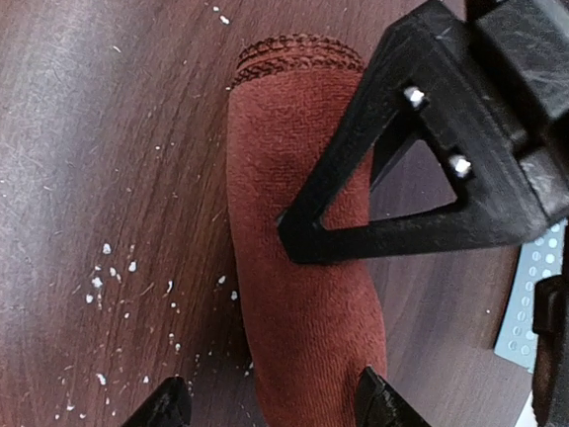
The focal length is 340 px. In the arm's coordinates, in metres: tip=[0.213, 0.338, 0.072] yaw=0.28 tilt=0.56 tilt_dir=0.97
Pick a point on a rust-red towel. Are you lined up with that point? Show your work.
Rust-red towel: pixel (313, 316)
Going straight down, the gripper lands at: (214, 326)
Error right in the image ≈ 0.021 m
Error up in the image ≈ 0.018 m
Image right, in the arm's axes = (cos(yaw), sin(yaw)) = (cos(0.28), sin(0.28)) = (0.961, 0.276)
Image up, in the arm's axes = (-sin(yaw), cos(yaw)) = (-0.276, 0.961)
Move = error right × image right + error up × image up = 0.021 × (0.961, 0.276) + 0.018 × (-0.276, 0.961) = (0.015, 0.023) m
New position = tip + move = (0.213, 0.338) + (0.015, 0.023) = (0.228, 0.361) m
Length of the move = √(0.015² + 0.023²) = 0.027 m
Lined up (within 0.02 m)? 0.027 ≥ 0.02, so no
